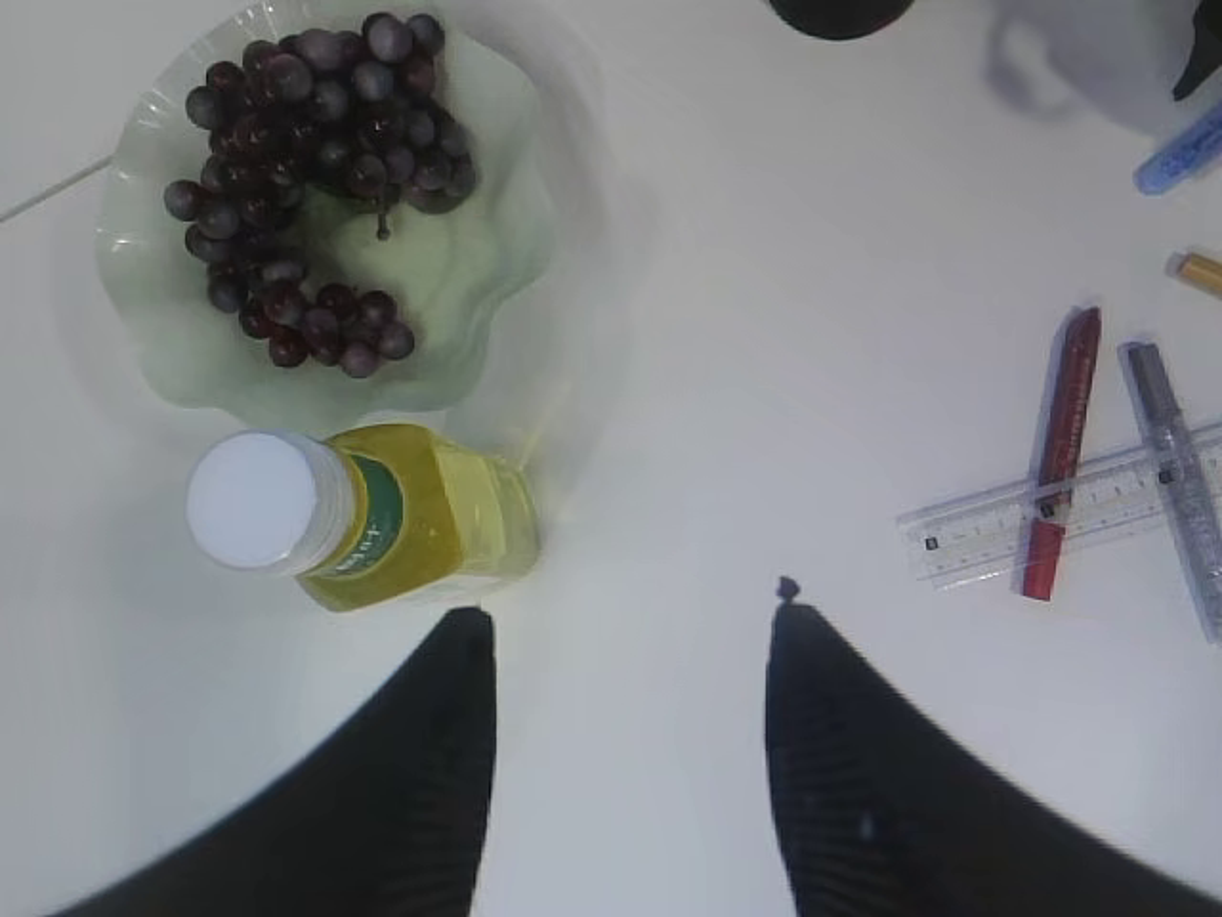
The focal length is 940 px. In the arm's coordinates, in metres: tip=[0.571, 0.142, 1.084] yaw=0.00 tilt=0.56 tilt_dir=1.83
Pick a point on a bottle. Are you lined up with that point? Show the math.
Bottle: pixel (375, 514)
Going straight down, the gripper lands at: (725, 612)
Error right in the picture ≈ -0.100 m
Error up in the picture ≈ 0.032 m
Picture right, in the arm's axes = (cos(yaw), sin(yaw)) = (cos(0.00), sin(0.00)) = (1.000, 0.000)
Picture up, in the arm's axes = (-sin(yaw), cos(yaw)) = (0.000, 1.000)
Move = error right × picture right + error up × picture up = -0.100 × (1.000, 0.000) + 0.032 × (0.000, 1.000) = (-0.100, 0.032) m
New position = tip + move = (0.571, 0.142) + (-0.100, 0.032) = (0.471, 0.174) m
Length of the move = √((-0.100)² + 0.032²) = 0.105 m
Lined up (within 0.02 m)? 0.105 ≥ 0.02, so no
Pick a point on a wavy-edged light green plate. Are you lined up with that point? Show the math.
Wavy-edged light green plate: pixel (451, 266)
Going straight down, the gripper lands at: (725, 612)
Error right in the picture ≈ -0.136 m
Error up in the picture ≈ 0.170 m
Picture right, in the arm's axes = (cos(yaw), sin(yaw)) = (cos(0.00), sin(0.00)) = (1.000, 0.000)
Picture up, in the arm's axes = (-sin(yaw), cos(yaw)) = (0.000, 1.000)
Move = error right × picture right + error up × picture up = -0.136 × (1.000, 0.000) + 0.170 × (0.000, 1.000) = (-0.136, 0.170) m
New position = tip + move = (0.571, 0.142) + (-0.136, 0.170) = (0.435, 0.312) m
Length of the move = √((-0.136)² + 0.170²) = 0.218 m
Lined up (within 0.02 m)? 0.218 ≥ 0.02, so no
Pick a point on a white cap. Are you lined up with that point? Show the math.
White cap: pixel (270, 491)
Going straight down, the gripper lands at: (725, 612)
Error right in the picture ≈ -0.115 m
Error up in the picture ≈ 0.036 m
Picture right, in the arm's axes = (cos(yaw), sin(yaw)) = (cos(0.00), sin(0.00)) = (1.000, 0.000)
Picture up, in the arm's axes = (-sin(yaw), cos(yaw)) = (0.000, 1.000)
Move = error right × picture right + error up × picture up = -0.115 × (1.000, 0.000) + 0.036 × (0.000, 1.000) = (-0.115, 0.036) m
New position = tip + move = (0.571, 0.142) + (-0.115, 0.036) = (0.456, 0.178) m
Length of the move = √((-0.115)² + 0.036²) = 0.121 m
Lined up (within 0.02 m)? 0.121 ≥ 0.02, so no
